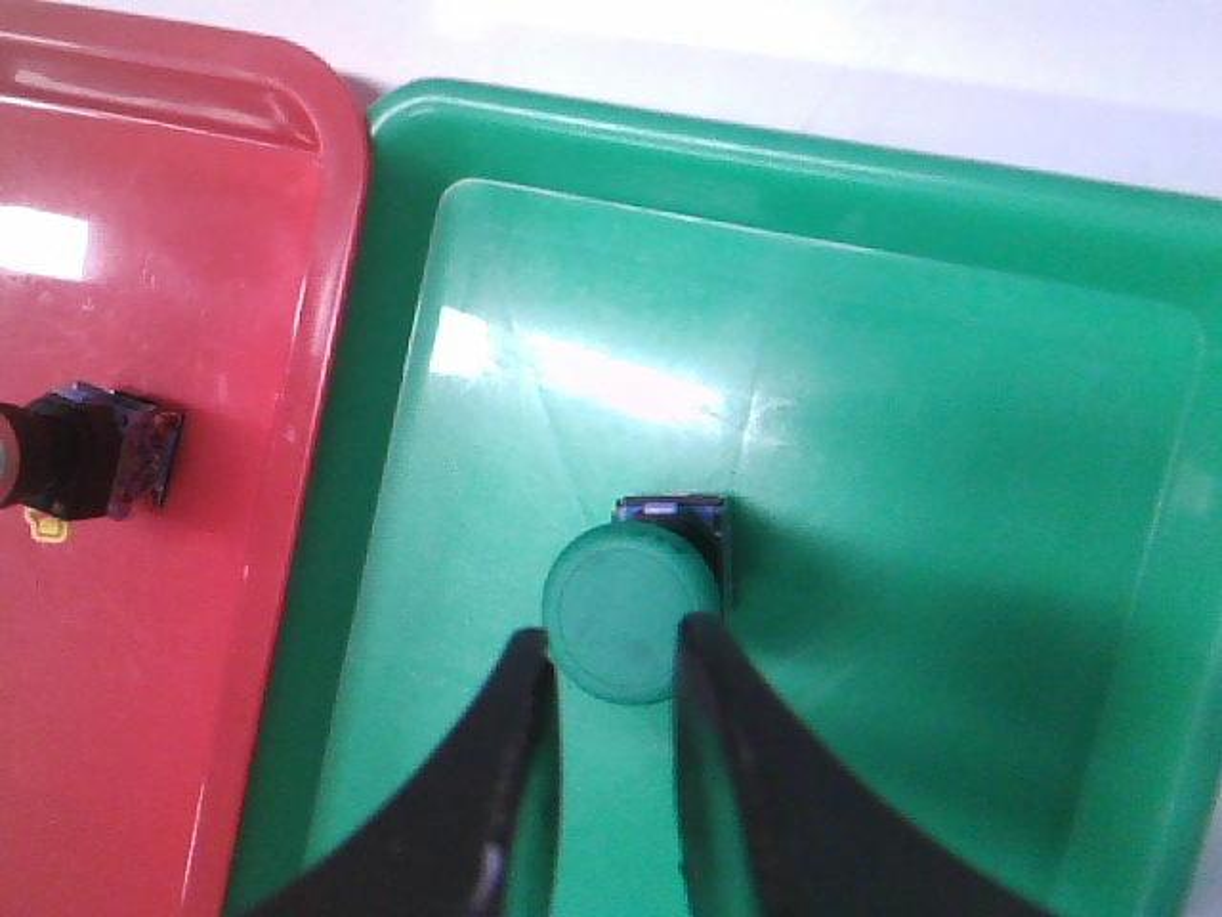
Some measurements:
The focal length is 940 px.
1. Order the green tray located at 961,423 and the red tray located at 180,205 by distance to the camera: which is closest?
green tray
